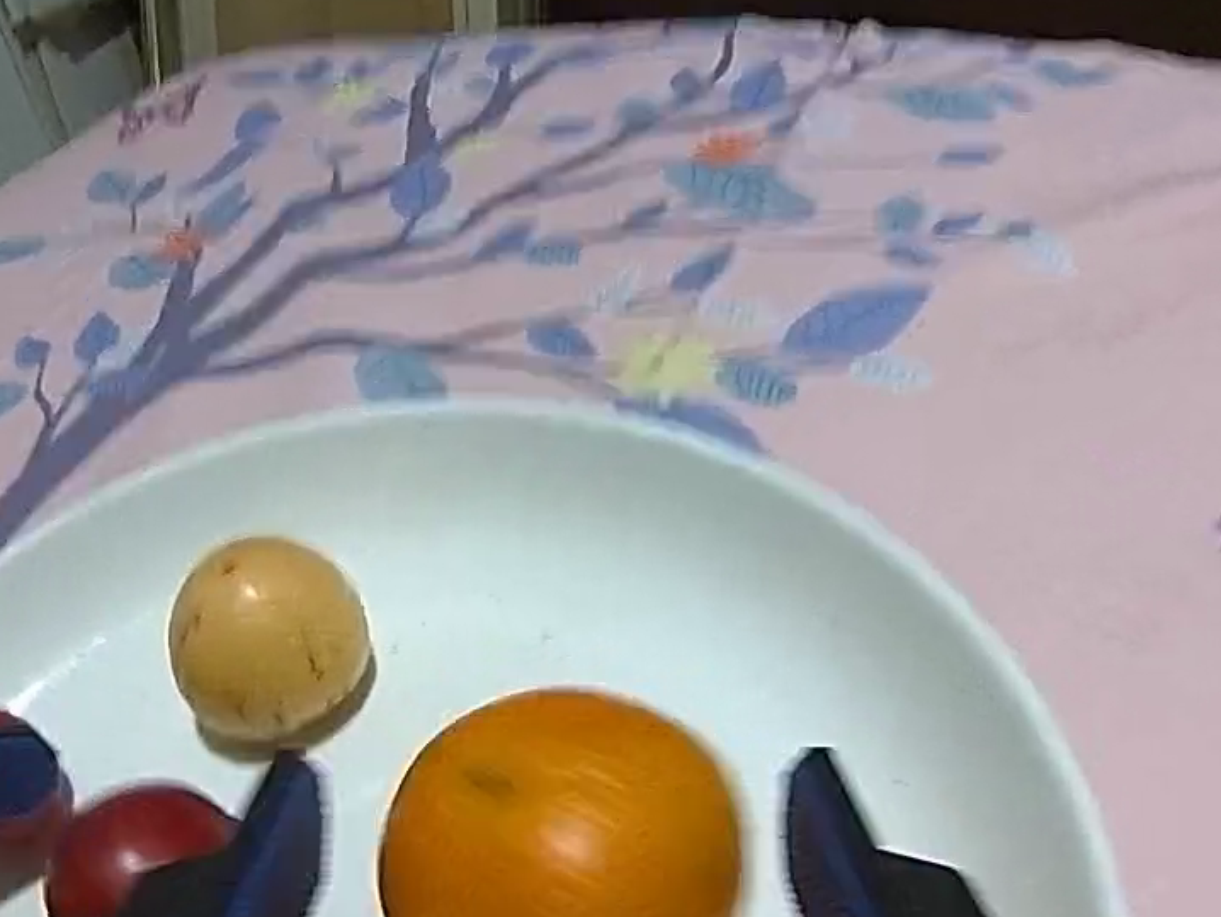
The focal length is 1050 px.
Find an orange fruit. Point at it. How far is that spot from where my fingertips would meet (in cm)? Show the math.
Where the fingertips would meet: at (568, 796), depth ~ 12.9 cm
Orange fruit: at (565, 834), depth ~ 11.9 cm
Ahead = object depth - fingertip depth = 11.9 - 12.9 = -1.0 cm
Right of the fingertips ~ 0.0 cm
Down from the fingertips ~ 0.2 cm
Total distance = sqrt(ahead**2 + right**2 + down**2) = sqrt((-1.0)**2 + 0.0**2 + 0.2**2) = 1.0 cm
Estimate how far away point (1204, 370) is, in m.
0.26
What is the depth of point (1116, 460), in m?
0.24
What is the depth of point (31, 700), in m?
0.22
